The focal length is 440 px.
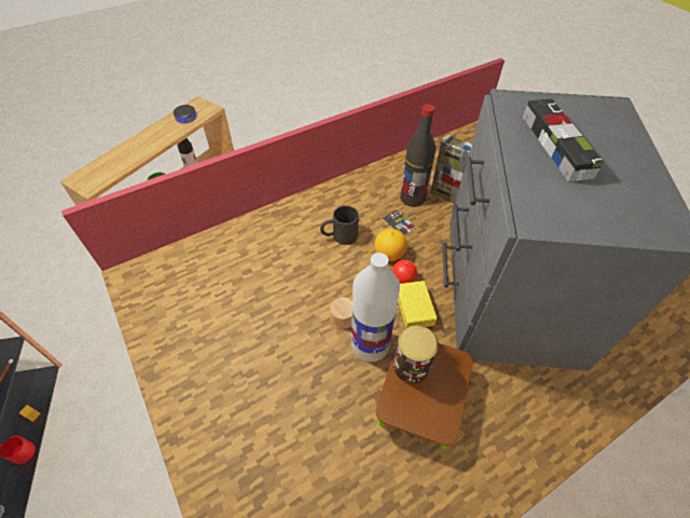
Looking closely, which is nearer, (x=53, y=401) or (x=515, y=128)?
(x=515, y=128)

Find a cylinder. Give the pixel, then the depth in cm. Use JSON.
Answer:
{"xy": [342, 312], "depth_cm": 100.8}

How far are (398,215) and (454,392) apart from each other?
55.4 cm

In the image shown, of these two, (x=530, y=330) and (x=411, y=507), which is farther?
(x=530, y=330)

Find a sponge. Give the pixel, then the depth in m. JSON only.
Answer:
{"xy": [416, 305], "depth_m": 1.025}

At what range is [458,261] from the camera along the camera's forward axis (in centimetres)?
105.5

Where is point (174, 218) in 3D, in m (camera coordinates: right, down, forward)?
(-0.473, -0.112, 1.219)

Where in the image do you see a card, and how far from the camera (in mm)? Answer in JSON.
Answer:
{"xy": [399, 222], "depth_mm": 1241}

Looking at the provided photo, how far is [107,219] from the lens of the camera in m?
1.11

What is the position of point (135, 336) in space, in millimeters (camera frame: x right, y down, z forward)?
(-485, 178, 1017)

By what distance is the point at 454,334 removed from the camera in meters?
1.02

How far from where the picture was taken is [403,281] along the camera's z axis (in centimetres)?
107.8

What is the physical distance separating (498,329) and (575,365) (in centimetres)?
22.9

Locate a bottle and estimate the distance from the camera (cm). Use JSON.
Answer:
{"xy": [418, 161], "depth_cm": 115.1}

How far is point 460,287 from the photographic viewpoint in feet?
3.29

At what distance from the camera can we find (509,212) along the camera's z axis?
0.71 metres

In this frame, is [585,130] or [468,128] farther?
[468,128]

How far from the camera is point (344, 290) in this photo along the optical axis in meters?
1.10

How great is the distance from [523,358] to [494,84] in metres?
1.04

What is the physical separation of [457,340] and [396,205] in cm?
46.1

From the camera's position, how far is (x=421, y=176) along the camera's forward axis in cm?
119.0
